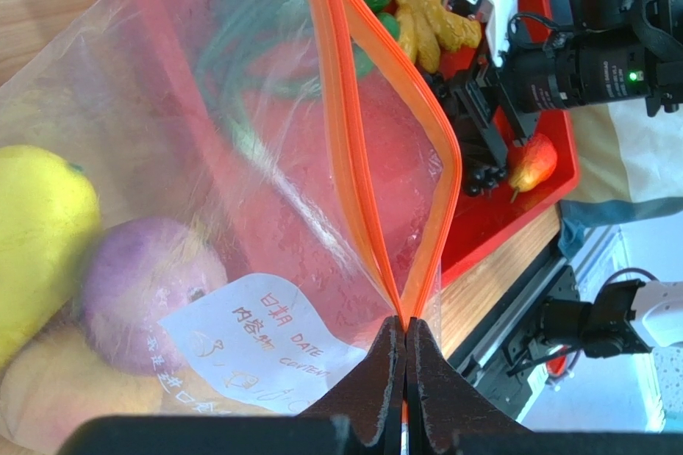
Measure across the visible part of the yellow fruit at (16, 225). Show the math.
Actual span ≈ 9.5 cm
Endpoints: (16, 145), (16, 352)
Span in pixels = 352 − 145 = 207 px
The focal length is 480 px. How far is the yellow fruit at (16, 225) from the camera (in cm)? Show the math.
Depth = focal length × actual span / span in pixels = 480 × 9.5 / 207 = 22.0 cm
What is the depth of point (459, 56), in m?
0.523
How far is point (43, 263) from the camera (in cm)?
21.4
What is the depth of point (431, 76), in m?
0.471
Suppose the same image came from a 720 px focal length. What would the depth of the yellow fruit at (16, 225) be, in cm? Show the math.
Depth = focal length × actual span / span in pixels = 720 × 9.5 / 207 = 33.0 cm
